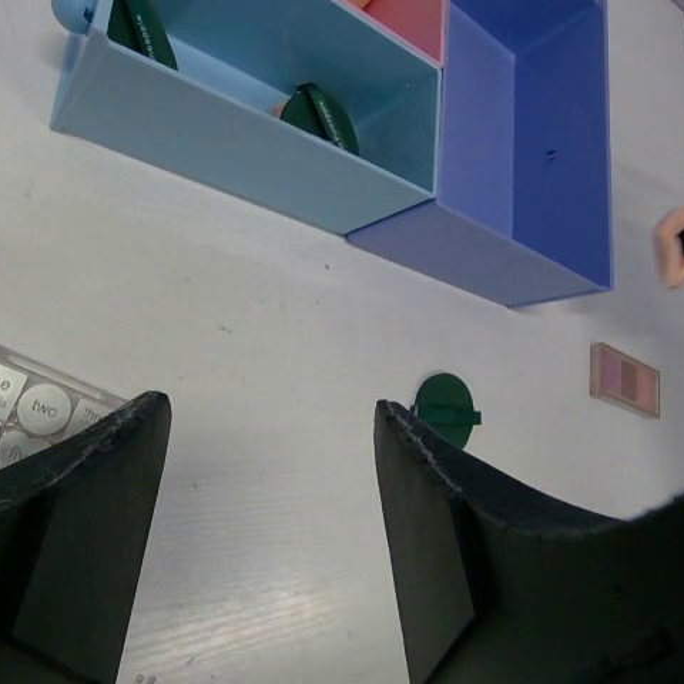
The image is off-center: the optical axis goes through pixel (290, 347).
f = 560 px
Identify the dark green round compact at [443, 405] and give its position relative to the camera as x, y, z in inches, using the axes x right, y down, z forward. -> (3.9, 1.5, 14.1)
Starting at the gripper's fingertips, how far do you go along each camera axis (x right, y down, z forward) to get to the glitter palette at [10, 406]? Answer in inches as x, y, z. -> (-4.0, 0.2, 2.5)
